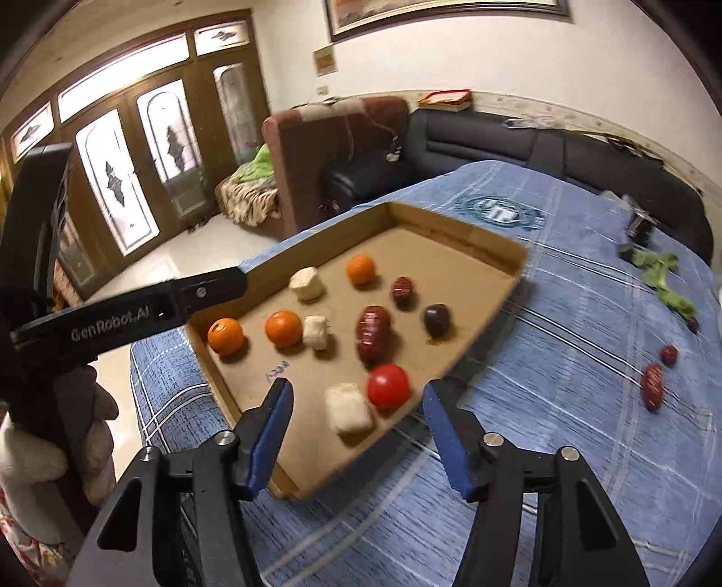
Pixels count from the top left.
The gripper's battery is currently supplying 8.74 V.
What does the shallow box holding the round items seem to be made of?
Brown cardboard
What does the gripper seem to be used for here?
It seems to be picking up or sorting small fruit- and vegetable-like items in and around a shallow box.
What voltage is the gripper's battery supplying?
8.74 V
What's the distance from my viewpoint to the cardboard tray at <479, 235> in centimeters? A rough figure will do. Answer in JSON.
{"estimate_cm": 28}
How far would I have to move to get from the cardboard tray at <479, 235> to point <204, 243> in a straight line in centimeters? A rough figure will do. Answer in JSON.
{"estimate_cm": 260}
I'd like the distance from the camera to the spot at <437, 317>. (Unit: centimeters) A rough figure will do. Answer in JSON.
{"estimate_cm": 22}
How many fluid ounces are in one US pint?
16 US fluid ounces
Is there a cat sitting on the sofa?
No, there isn't.
